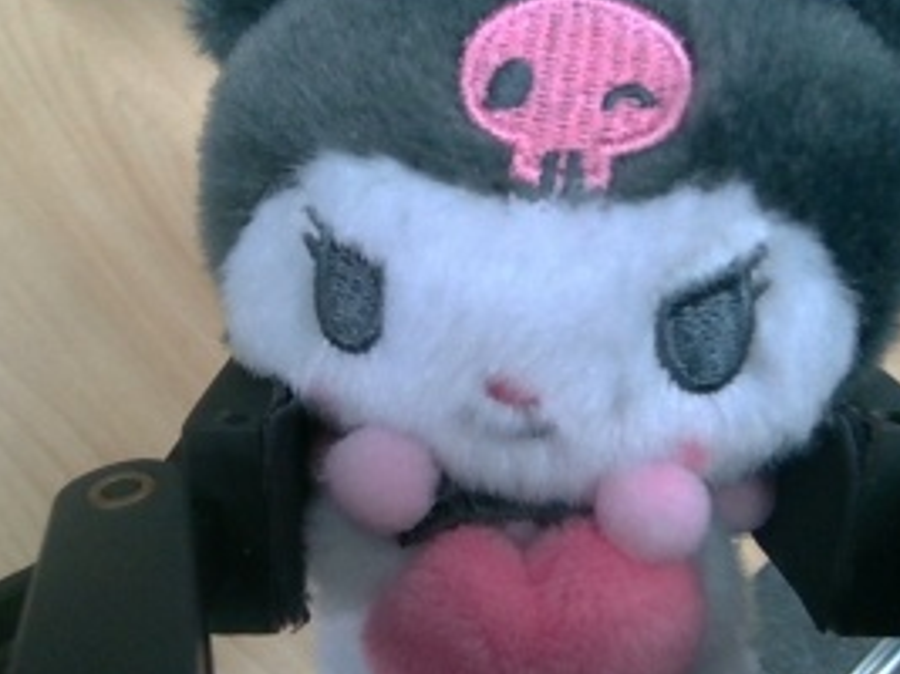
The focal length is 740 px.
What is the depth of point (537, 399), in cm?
7.0
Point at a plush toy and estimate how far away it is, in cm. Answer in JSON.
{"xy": [578, 180], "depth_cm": 6.5}
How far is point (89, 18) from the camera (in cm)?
28.6
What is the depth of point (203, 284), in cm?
29.0
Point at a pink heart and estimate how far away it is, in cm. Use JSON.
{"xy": [551, 625], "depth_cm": 6.6}
